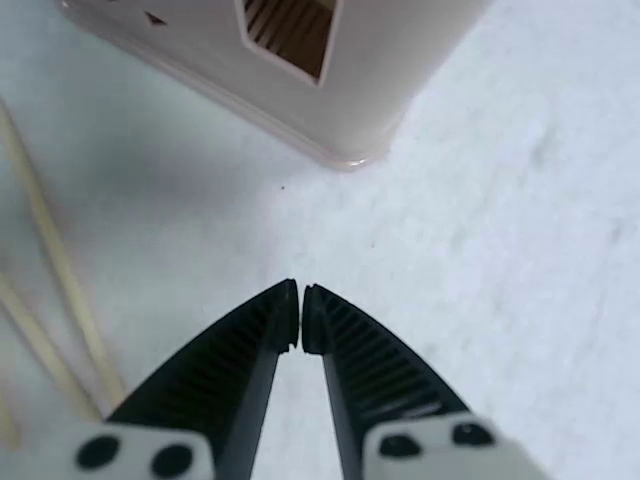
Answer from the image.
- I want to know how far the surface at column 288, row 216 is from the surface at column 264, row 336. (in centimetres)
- Best guess: 7.7 cm.
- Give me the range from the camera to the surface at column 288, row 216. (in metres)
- Approximately 0.180 m.
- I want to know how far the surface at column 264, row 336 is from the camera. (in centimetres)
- 10.9 cm, roughly.
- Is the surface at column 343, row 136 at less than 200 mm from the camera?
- Yes.
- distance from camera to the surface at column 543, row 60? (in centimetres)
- Roughly 19.7 cm.
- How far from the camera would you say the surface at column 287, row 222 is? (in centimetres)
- Approximately 17.9 cm.
